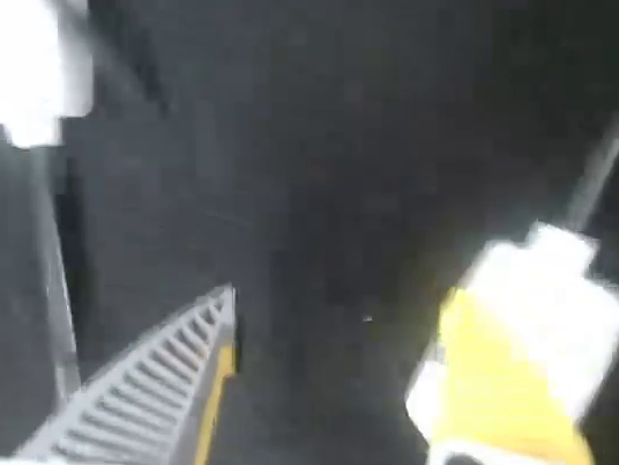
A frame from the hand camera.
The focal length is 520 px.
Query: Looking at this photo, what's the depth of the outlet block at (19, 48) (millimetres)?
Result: 116 mm
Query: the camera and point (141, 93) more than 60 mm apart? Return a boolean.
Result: true
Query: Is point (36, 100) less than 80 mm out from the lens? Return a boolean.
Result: false
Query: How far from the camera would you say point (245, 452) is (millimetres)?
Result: 145 mm
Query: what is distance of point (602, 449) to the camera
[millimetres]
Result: 140 mm
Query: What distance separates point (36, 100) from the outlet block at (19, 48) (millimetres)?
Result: 17 mm
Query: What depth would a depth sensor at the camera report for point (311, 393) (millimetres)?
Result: 142 mm
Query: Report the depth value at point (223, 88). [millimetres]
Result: 132 mm
